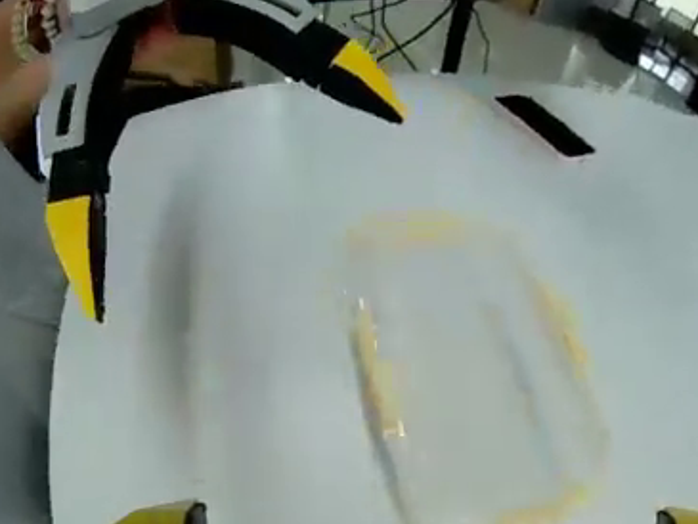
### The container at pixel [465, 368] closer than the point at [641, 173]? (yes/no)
yes

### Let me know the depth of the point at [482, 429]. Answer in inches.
9.1 in

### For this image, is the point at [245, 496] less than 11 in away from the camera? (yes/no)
yes

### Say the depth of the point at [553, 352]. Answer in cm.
26.5 cm

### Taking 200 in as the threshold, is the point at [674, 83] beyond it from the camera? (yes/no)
no

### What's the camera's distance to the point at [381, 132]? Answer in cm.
44.6 cm

